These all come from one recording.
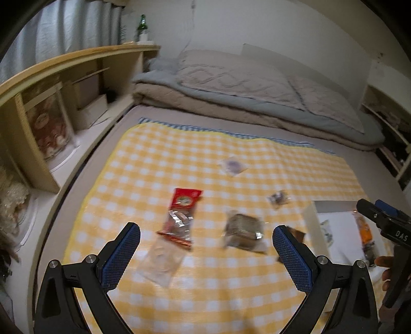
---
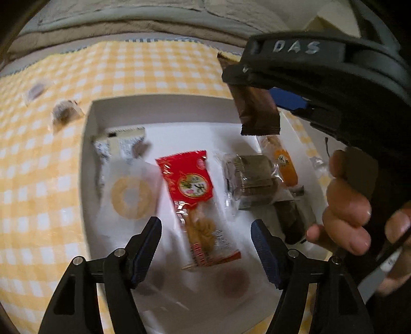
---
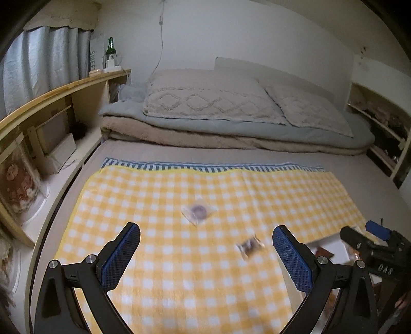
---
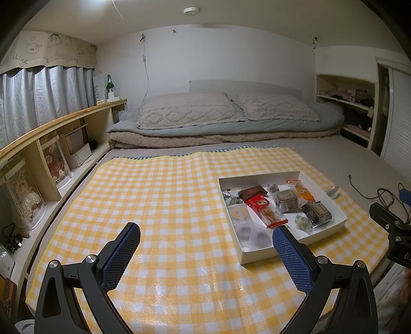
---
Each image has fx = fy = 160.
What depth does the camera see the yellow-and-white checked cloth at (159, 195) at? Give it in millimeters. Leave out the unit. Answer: 462
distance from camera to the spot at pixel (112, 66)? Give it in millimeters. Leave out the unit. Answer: 1242
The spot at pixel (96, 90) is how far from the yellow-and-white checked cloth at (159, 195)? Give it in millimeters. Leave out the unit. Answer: 1659
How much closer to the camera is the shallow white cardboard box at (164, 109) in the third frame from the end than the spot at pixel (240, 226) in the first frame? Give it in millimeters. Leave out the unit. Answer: 116
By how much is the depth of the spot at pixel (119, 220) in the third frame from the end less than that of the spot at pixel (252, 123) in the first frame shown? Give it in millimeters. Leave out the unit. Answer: 583
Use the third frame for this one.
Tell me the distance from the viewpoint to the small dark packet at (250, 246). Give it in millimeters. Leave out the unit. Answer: 324
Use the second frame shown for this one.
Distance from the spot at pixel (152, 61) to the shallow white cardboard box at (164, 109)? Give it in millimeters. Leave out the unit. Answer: 140
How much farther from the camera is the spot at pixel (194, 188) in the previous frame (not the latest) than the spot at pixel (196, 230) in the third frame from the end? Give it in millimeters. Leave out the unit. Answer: 315
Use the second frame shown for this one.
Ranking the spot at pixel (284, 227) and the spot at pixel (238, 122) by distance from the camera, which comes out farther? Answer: spot at pixel (238, 122)
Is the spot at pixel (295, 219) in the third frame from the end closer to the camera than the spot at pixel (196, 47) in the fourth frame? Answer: yes
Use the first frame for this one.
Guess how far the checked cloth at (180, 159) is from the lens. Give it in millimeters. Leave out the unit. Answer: 426
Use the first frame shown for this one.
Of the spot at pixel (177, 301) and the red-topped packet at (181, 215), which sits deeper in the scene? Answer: red-topped packet at (181, 215)
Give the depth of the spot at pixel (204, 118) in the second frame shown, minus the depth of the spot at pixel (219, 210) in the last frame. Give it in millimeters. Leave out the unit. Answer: -204
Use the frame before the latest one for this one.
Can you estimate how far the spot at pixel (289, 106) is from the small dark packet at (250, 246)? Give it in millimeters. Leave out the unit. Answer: 734
